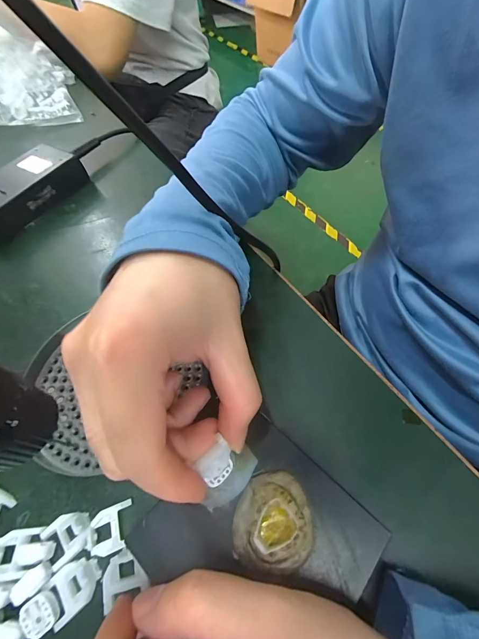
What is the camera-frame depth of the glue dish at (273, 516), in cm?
15.7
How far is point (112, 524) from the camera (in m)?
0.168
